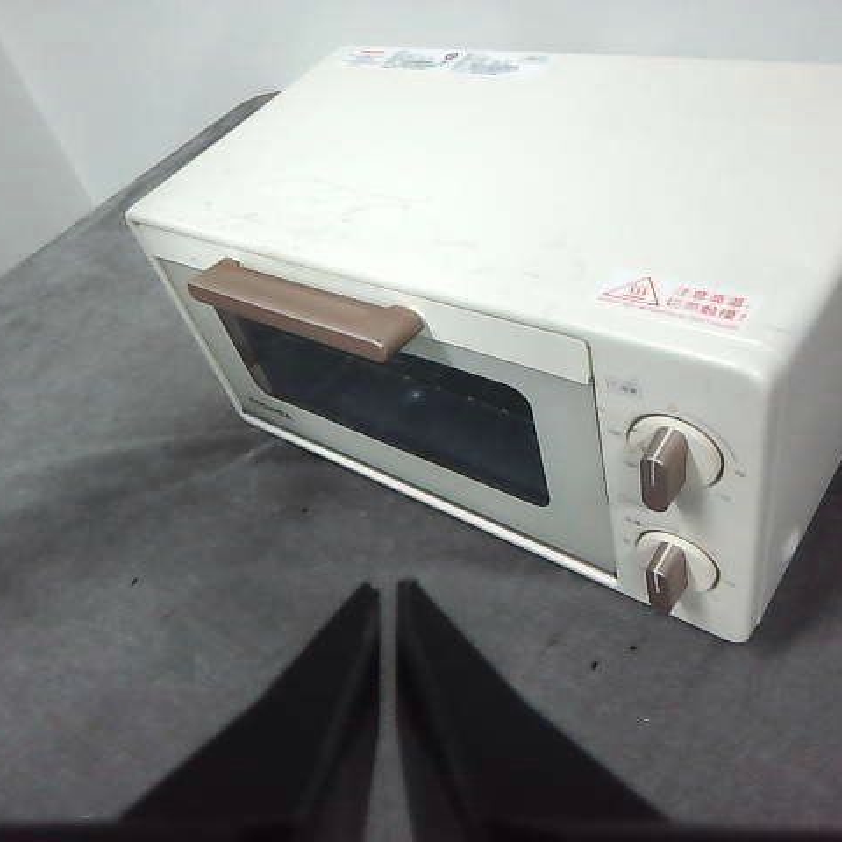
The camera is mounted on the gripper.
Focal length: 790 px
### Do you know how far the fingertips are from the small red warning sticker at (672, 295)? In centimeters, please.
20.4cm

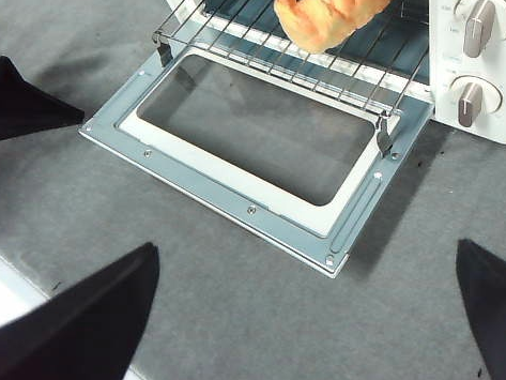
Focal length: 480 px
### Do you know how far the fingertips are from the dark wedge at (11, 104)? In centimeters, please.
44.8cm

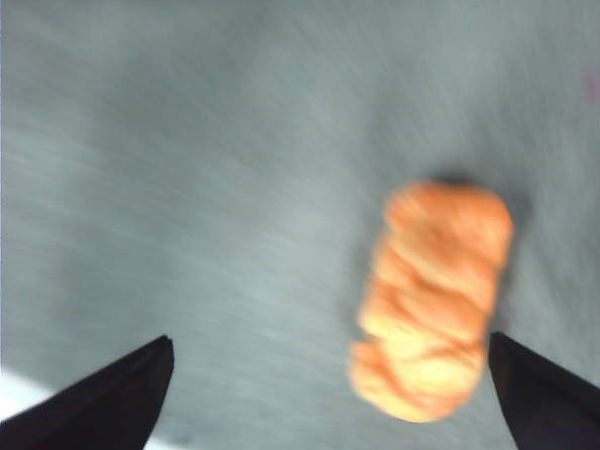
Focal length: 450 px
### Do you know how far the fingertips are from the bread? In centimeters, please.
9.9cm

